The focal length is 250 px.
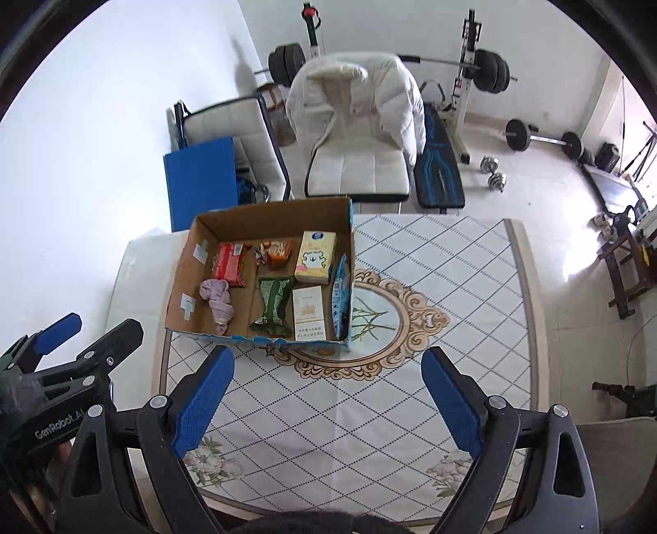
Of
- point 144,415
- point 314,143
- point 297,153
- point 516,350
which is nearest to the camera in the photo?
point 144,415

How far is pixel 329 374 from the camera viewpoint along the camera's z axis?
433 millimetres

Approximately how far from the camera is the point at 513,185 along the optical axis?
1.354m

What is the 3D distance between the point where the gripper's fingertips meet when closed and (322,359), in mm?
336

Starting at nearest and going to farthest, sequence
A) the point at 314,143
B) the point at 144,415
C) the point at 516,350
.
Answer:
1. the point at 144,415
2. the point at 516,350
3. the point at 314,143

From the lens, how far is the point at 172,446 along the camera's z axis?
56mm

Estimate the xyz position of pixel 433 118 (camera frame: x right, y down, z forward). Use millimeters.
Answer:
(750, -1120, 1392)

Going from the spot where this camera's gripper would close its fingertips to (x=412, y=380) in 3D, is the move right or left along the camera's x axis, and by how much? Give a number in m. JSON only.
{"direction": "right", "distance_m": 0.152}

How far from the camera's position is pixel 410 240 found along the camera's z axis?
507mm

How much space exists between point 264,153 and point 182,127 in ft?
1.284

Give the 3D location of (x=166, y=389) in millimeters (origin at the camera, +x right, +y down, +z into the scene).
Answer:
(-375, 259, 460)

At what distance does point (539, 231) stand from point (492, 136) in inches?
38.97

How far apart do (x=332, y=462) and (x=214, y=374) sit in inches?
15.72

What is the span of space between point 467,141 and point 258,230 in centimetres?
190.9

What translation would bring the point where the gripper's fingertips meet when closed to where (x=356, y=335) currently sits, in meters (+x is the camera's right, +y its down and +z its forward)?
(0.053, 0.068, 0.323)

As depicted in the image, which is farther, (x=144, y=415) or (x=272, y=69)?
(x=272, y=69)

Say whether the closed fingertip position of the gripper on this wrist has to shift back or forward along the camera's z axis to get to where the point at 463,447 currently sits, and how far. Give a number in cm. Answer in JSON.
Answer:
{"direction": "back", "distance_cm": 6.1}

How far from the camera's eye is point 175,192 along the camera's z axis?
850 millimetres

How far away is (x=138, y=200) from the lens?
2.289ft

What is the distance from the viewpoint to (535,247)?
1161mm

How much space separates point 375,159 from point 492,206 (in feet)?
2.930

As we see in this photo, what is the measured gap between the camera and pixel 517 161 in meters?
1.434

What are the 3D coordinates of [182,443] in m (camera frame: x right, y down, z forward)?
(-0.050, 0.058, 0.063)

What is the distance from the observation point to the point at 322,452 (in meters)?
0.376

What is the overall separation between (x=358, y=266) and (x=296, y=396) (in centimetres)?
28.0

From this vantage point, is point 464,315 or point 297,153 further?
point 297,153

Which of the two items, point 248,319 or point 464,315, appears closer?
point 464,315
